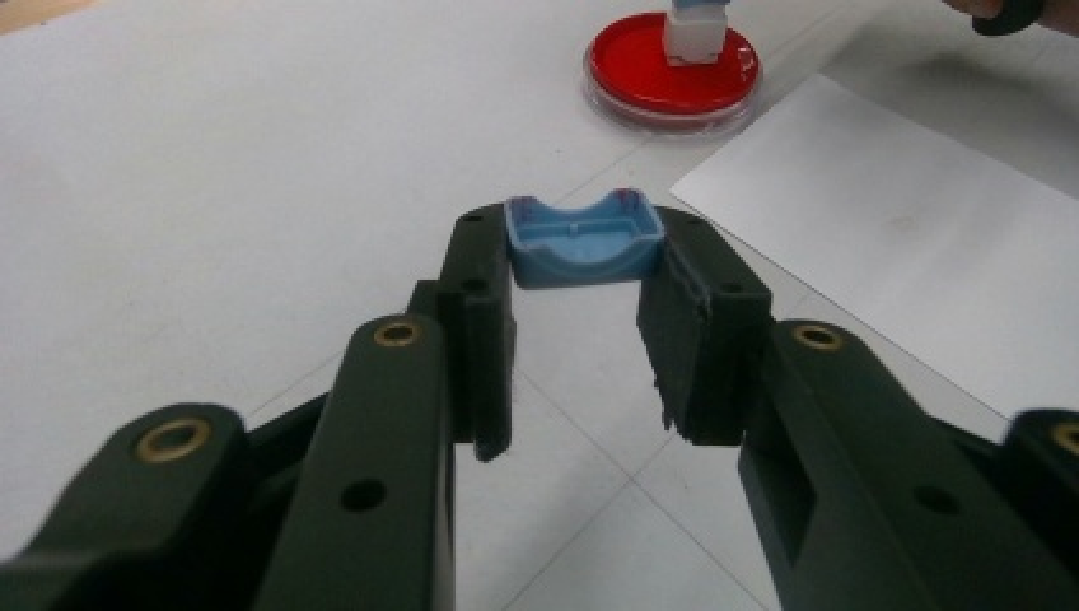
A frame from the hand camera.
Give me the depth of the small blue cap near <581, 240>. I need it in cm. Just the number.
8.6
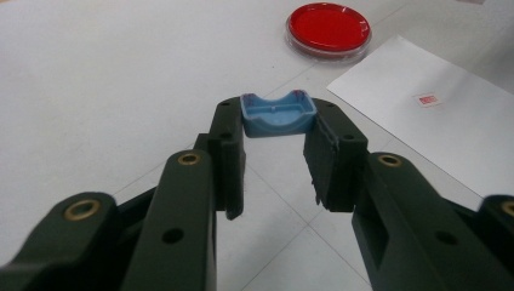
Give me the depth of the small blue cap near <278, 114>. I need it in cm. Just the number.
8.6
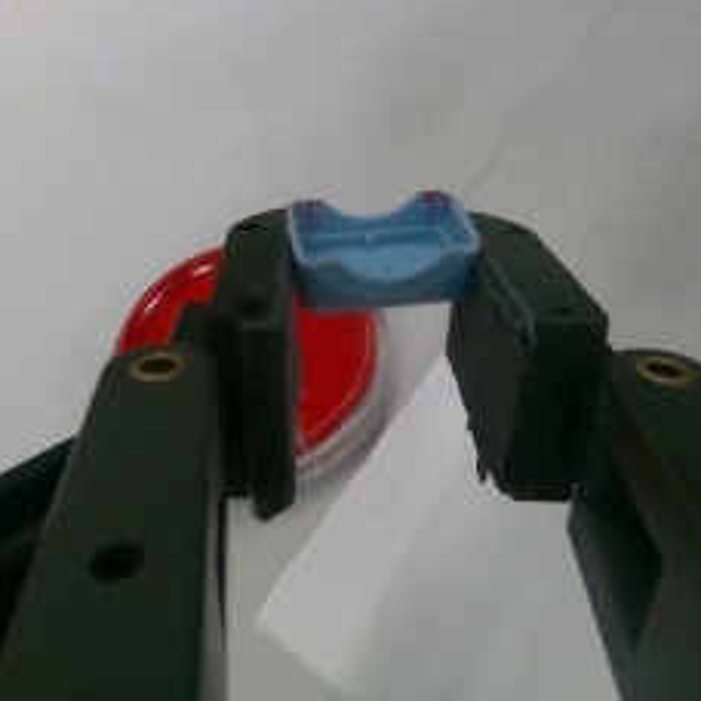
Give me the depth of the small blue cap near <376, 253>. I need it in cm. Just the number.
8.5
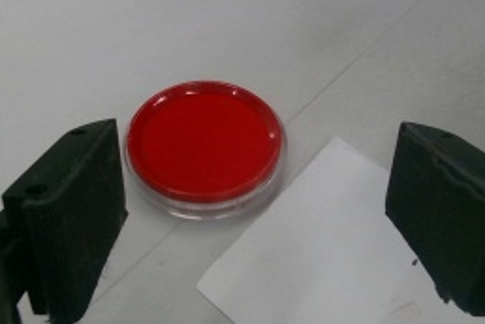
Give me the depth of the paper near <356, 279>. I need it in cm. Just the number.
17.6
